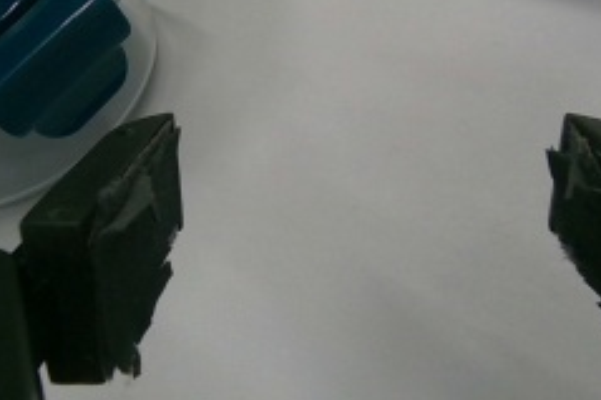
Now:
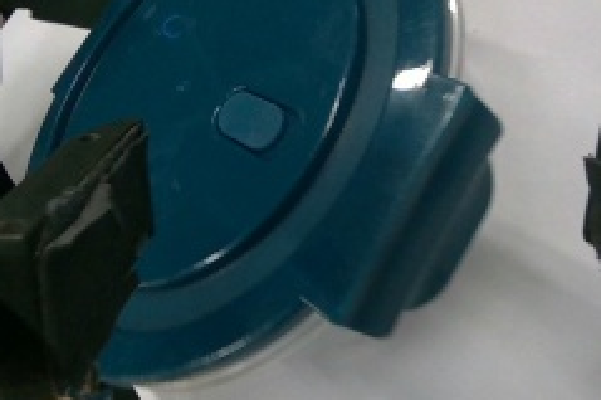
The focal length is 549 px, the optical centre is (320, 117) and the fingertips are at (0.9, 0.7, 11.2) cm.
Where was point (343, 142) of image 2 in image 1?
[21, 20]
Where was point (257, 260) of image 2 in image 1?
out of view
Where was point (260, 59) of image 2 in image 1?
out of view
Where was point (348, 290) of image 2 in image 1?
out of view
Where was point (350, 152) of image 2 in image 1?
[22, 24]
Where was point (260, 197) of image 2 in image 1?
out of view
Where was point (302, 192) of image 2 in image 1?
out of view
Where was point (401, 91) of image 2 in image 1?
out of view
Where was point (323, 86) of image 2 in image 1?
out of view
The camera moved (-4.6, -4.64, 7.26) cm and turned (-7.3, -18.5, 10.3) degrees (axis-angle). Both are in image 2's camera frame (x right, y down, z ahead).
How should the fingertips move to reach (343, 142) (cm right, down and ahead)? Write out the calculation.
Match in image 1: (21, 20)
Lens distortion: small
Without the rotation = (21, 20) rotated by (7.3, 18.5, -10.3) degrees = (201, -3)
Disparity in y = -3 - 142 = -145 px
Pixels from centre = -3 - 117 = -120 px
Depth = (focal length * move down - pixels from centre * move ahead) / disparity = (549 * (-4.64) - (-120) * 7.26) / (-145) = (-2547.36 - (-871.2)) / (-145) = -1676.16 / (-145) = 11.6 cm
Right of the camera = (x - centre x) * depth / focal length = (343 - 320) * 11.6 / 549 = 0.5 cm
Down from the camera = (y - centre y) * depth / focal length = (142 - 117) * 11.6 / 549 = 0.5 cm
From the fingertips = (right, down, depth) - fingertips = (0.5, 0.5, 11.6) - (0.9, 0.7, 11.2) = (-0.4, -0.2, 0.4) cm
Would closing now pinch that exact spot? yes
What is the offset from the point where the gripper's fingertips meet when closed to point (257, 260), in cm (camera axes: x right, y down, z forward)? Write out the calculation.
Match in image 1: out of view, so can't triangulate
Estimated depth ~ 11.3 cm
Right of the camera = (x - centre x) * depth / focal length = (257 - 320) * 11.3 / 549 = -1.3 cm
Down from the camera = (y - centre y) * depth / focal length = (260 - 117) * 11.3 / 549 = 2.9 cm
From the fingertips = (right, down, depth) - fingertips = (-1.3, 2.9, 11.3) - (0.9, 0.7, 11.2) = (-2.2, 2.2, 0.1) cm
Would closing now pinch that exact spot? no
